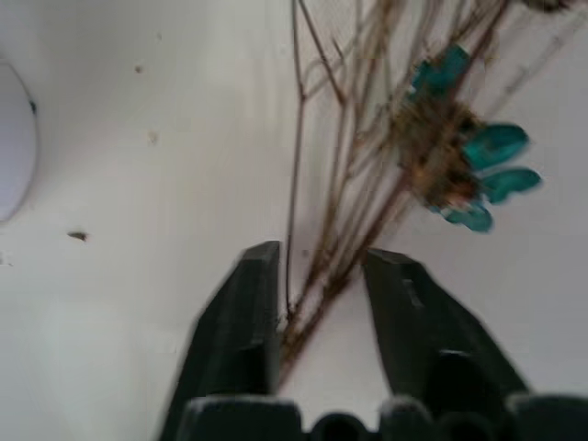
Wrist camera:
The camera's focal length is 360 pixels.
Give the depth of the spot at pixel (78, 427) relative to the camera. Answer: 13.4 cm
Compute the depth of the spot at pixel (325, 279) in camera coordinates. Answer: 12.2 cm
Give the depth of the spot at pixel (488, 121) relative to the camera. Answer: 11.3 cm
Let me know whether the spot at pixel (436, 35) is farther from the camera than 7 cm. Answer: yes
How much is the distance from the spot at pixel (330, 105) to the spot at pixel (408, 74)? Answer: 2.6 cm
